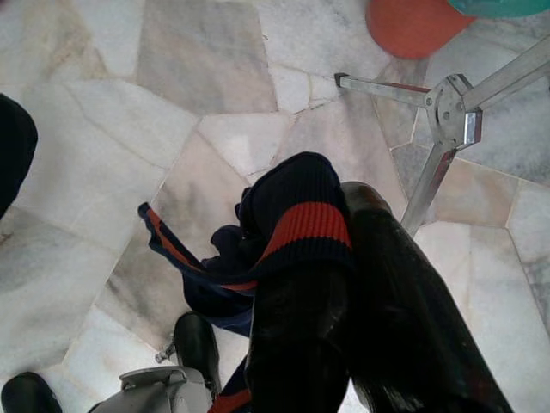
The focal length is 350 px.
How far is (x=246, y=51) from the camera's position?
0.722 metres

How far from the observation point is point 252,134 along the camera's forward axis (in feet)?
2.283

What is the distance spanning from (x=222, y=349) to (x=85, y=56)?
0.622m

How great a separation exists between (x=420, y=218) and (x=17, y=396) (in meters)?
0.686

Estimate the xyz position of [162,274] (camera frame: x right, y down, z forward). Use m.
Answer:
(-0.206, 0.130, 0.635)

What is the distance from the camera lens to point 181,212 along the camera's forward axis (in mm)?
658

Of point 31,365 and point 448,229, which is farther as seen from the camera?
point 448,229

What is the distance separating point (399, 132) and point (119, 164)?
563mm

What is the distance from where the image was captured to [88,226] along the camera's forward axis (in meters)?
0.636

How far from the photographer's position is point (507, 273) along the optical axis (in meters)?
0.713

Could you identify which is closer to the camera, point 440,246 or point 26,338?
point 26,338

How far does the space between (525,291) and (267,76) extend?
0.685 metres

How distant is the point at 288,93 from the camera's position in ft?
2.350

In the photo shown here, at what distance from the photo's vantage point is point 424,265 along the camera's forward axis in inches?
2.46

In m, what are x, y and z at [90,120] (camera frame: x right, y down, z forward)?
(-0.357, -0.158, 0.669)

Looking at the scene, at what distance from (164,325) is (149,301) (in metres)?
0.051

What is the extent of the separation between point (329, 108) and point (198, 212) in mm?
336

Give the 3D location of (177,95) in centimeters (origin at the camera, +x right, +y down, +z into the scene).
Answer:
(-19.6, -21.1, 69.4)

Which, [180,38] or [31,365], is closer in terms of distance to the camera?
[31,365]

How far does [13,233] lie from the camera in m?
0.621

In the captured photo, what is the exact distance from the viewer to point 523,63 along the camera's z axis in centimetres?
29.9
